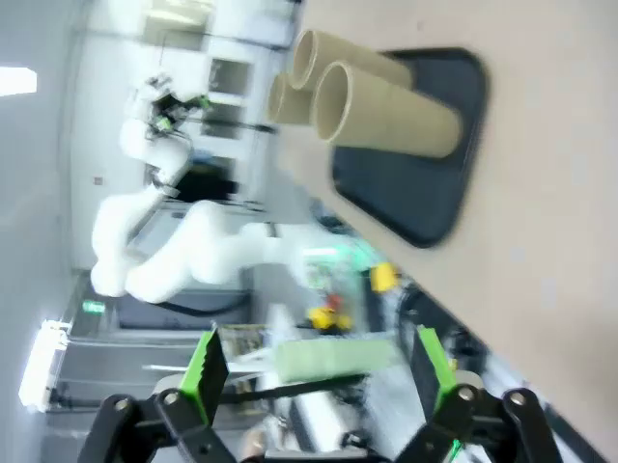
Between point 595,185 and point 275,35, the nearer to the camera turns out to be point 595,185.
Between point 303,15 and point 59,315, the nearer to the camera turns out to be point 303,15.
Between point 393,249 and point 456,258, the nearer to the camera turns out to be point 456,258.
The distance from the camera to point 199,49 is 3414 millimetres.
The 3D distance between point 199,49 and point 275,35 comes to 911 millimetres.
